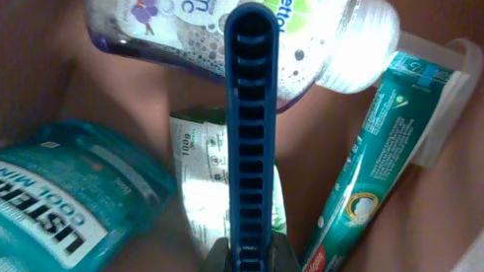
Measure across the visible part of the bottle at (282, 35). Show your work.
True size: about 13.2 cm
Opposite edges: (90, 35), (397, 35)
Apparent size = 397 - 90 = 307 px
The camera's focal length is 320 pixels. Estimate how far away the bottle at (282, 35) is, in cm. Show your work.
Distance = focal length * true size / apparent size = 320 * 13.2 / 307 = 13.8 cm
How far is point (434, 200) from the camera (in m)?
0.128
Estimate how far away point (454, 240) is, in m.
0.108
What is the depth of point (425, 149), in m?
0.140
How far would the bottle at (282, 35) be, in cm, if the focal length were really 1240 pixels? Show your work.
Distance = focal length * true size / apparent size = 1240 * 13.2 / 307 = 53.3 cm
